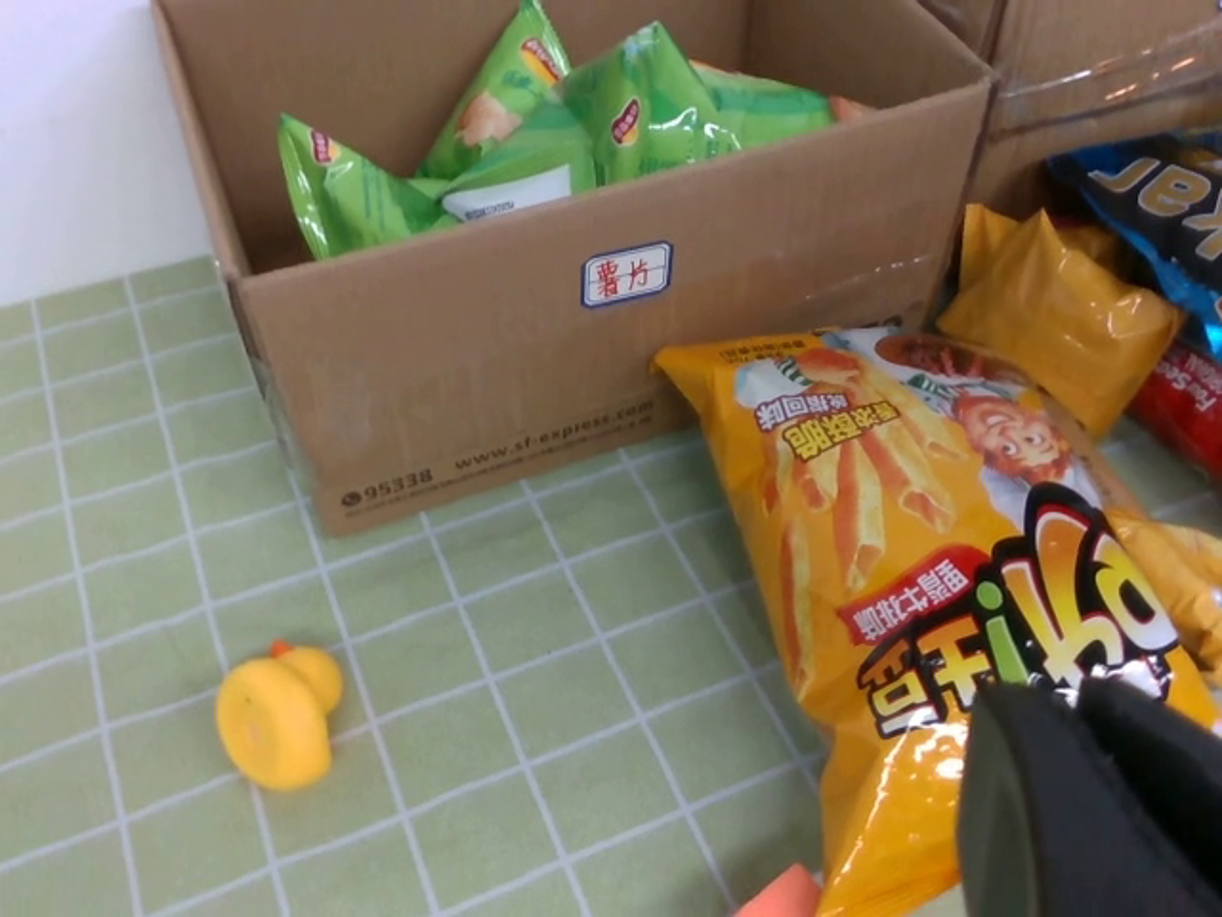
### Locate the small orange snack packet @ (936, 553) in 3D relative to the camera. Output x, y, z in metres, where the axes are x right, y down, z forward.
(0.114, 0.027, 0.396)

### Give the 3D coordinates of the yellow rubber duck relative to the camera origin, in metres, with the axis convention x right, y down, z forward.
(-0.117, 0.080, 0.415)

